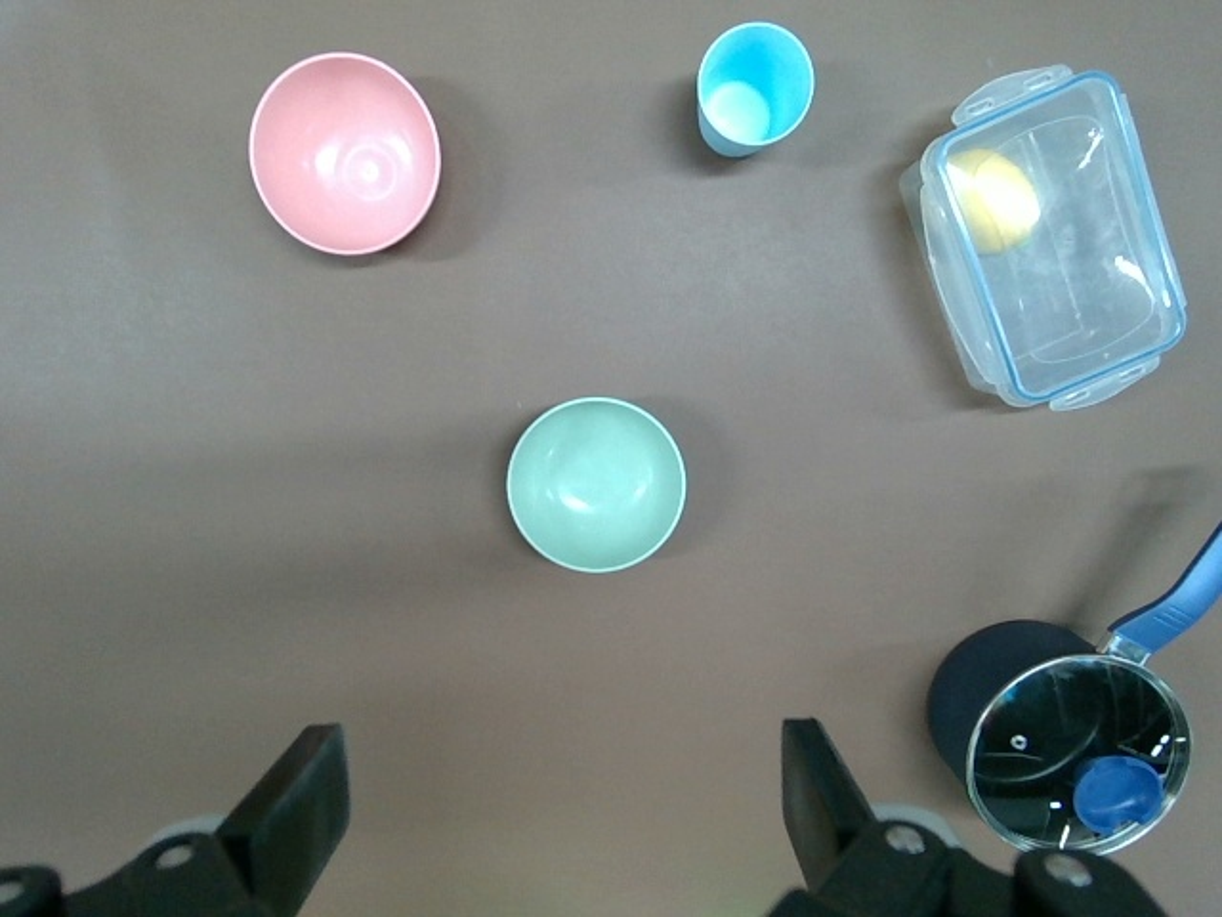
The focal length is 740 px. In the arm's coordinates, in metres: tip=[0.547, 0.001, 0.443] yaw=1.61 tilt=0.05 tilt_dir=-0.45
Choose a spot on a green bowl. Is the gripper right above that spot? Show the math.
Green bowl: at (596, 467)
Spot straight below the gripper: (609, 448)
Offset right in the image ≈ -0.011 m
Offset up in the image ≈ -0.016 m
Image right, in the arm's axes = (cos(yaw), sin(yaw)) = (cos(1.61), sin(1.61)) = (-0.039, 0.999)
Image up, in the arm's axes = (-sin(yaw), cos(yaw)) = (-0.999, -0.039)
Move = offset right × image right + offset up × image up = -0.011 × (-0.039, 0.999) + (-0.016) × (-0.999, -0.039) = (0.016, -0.010) m
New position = tip + move = (0.547, 0.001) + (0.016, -0.010) = (0.563, -0.009) m
Length of the move = √(0.016² + (-0.010)²) = 0.019 m
Lined up (within 0.02 m)? 0.019 < 0.02, so yes
